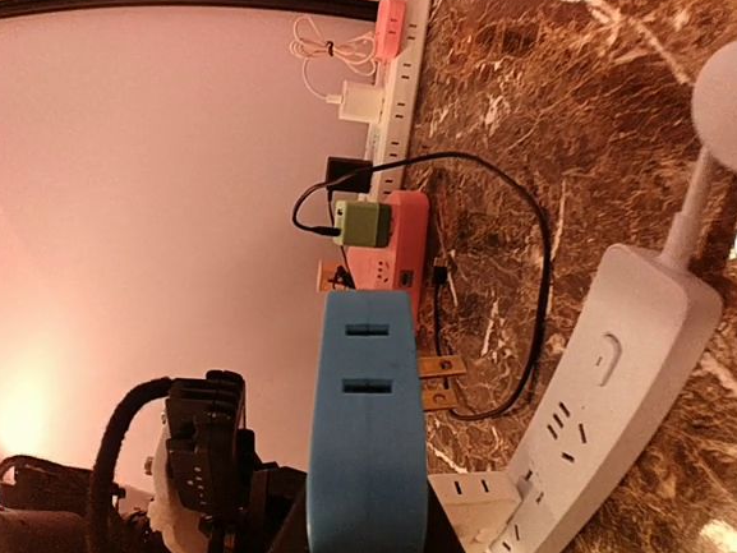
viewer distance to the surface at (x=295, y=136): 0.675 metres.
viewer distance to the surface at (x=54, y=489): 0.192 metres.
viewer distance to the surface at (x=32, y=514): 0.131 metres.
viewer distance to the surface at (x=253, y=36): 0.630 metres.
